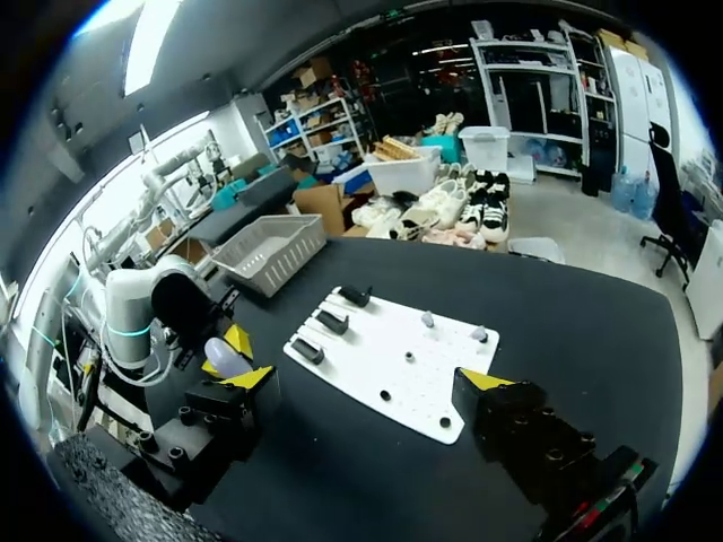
In terms of distance from the camera, does pixel (557, 302) exceed pixel (225, 136)? (Y/N)
N
how far is it pixel (289, 480) to pixel (273, 194)
Measure in cm.
150.5 cm
What's the z-distance of pixel (289, 480) from the camera, in cm?
21.3 cm
I'd like to know the distance between pixel (369, 148) and pixel (557, 302). Measure in cm.
367.0 cm
What's the camera's distance to pixel (533, 398), in cm?
6.1 cm
Between pixel (273, 194) and pixel (369, 148), which is nearer the lens?
Pixel (273, 194)
Quick one: depth of pixel (480, 150), in cm?
108.6 cm
